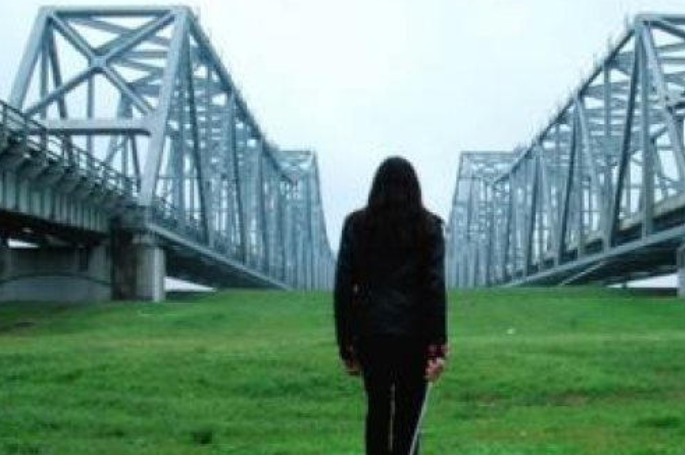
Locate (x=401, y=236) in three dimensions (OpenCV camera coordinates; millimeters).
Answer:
(377, 59, 6413)

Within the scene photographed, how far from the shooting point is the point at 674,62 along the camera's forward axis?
6048 centimetres

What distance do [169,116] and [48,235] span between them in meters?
16.4

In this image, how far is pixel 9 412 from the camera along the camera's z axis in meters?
12.3

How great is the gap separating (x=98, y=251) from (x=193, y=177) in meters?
25.3

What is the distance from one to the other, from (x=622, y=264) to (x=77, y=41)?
1516 inches

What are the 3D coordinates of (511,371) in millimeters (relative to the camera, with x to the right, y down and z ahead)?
(2650, 2266, 15488)

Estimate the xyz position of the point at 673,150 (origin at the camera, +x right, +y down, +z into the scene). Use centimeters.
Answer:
(1643, -387, 4900)

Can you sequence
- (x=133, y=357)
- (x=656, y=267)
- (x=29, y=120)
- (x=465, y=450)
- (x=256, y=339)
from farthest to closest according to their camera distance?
(x=656, y=267) > (x=29, y=120) > (x=256, y=339) > (x=133, y=357) > (x=465, y=450)

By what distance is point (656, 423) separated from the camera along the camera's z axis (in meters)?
10.7

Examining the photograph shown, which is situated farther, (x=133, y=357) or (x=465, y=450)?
(x=133, y=357)

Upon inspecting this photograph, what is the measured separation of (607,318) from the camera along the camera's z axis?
3049 centimetres

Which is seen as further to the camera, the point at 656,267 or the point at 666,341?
the point at 656,267

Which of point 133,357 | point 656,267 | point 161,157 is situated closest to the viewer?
point 133,357

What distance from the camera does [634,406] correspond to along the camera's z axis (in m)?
12.5

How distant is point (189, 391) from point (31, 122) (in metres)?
21.0

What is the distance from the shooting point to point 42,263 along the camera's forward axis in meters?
45.0

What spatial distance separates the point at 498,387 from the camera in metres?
14.4

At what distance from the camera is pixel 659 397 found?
13.4m

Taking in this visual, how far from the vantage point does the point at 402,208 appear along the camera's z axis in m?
6.43

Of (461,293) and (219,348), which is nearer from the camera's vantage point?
(219,348)

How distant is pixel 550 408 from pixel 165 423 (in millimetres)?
4888

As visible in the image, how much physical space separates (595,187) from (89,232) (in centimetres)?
4462
